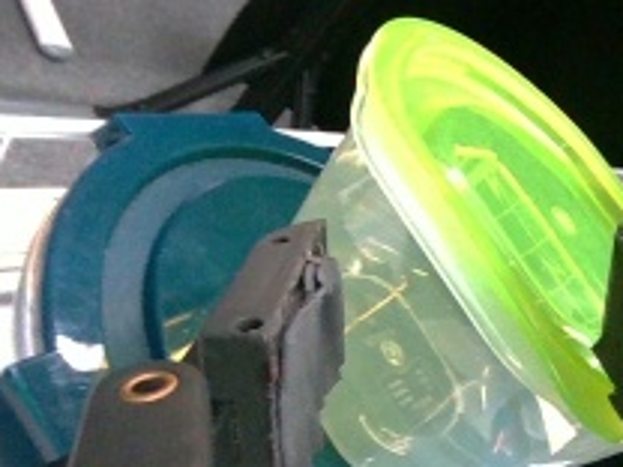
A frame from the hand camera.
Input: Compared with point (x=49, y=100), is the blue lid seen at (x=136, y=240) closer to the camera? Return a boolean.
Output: True
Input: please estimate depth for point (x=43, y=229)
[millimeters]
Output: Approximately 137 millimeters.
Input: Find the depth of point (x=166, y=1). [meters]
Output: Approximately 1.986 meters.
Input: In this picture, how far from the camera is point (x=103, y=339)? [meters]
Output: Approximately 0.126 meters.
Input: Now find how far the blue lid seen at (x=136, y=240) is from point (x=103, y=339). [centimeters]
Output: Approximately 2.7 centimeters.
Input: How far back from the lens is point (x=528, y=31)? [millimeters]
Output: Approximately 1227 millimeters.
